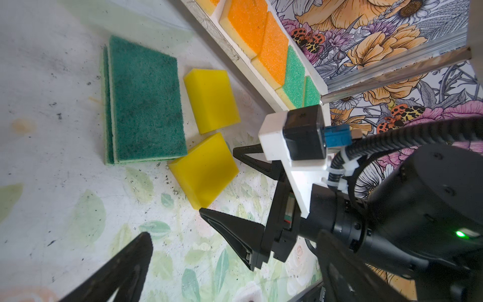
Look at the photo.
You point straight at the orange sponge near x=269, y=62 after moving six centimetres to the right and eight centimetres up.
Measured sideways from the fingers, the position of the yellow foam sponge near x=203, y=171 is four centimetres to the left.
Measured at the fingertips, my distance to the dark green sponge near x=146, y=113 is fifteen centimetres.
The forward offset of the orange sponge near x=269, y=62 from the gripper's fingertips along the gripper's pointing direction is twenty-five centimetres.
